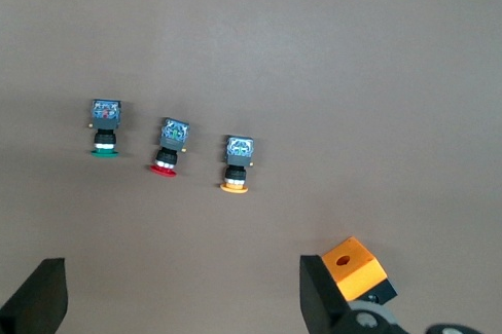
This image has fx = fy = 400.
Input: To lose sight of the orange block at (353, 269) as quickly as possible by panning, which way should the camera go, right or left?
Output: left
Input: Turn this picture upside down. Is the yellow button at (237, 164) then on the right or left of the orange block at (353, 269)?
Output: right
